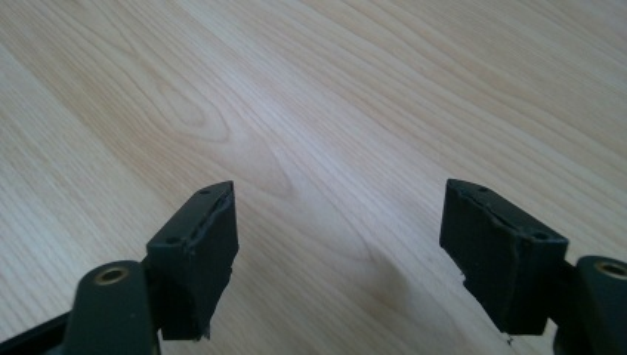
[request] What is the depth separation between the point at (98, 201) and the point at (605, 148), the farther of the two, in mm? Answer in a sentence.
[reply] Depth difference is 44 mm.
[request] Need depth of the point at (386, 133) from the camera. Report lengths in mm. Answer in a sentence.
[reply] It's roughly 150 mm from the lens.
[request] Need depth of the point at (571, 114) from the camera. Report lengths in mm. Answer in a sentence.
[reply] It's about 172 mm away.
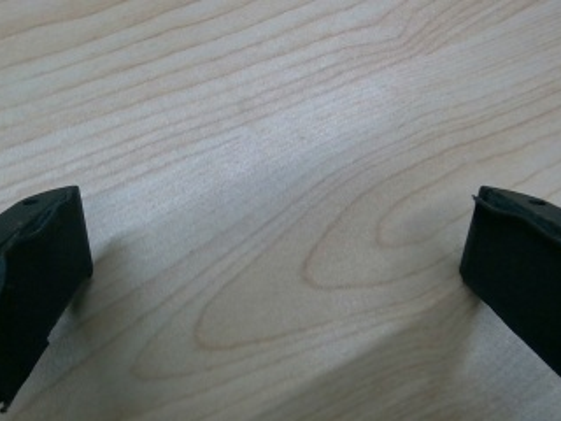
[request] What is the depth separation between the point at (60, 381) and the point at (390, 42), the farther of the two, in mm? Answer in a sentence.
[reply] Depth difference is 47 mm.
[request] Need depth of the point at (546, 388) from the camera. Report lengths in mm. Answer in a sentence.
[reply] It's roughly 87 mm from the lens.
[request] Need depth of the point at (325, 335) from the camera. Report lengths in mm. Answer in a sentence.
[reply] It's about 98 mm away.
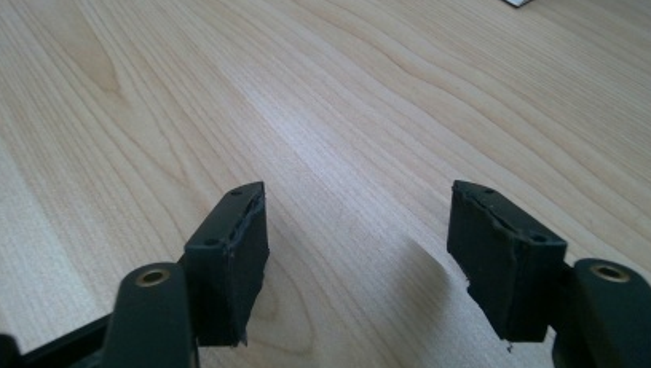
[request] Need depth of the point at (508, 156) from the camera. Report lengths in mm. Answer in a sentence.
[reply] It's roughly 139 mm from the lens.
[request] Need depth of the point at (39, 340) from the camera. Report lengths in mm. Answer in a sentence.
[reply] It's about 91 mm away.
